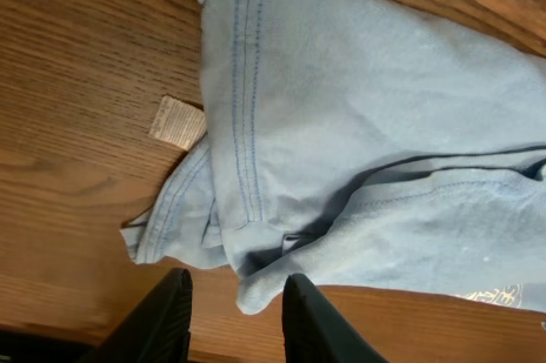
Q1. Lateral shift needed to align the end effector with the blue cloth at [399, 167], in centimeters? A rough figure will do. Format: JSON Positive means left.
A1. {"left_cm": -8}

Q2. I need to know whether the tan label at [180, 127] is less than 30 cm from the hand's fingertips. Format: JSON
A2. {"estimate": true}

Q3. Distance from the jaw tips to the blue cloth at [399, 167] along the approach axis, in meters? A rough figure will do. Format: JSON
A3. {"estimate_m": 0.10}

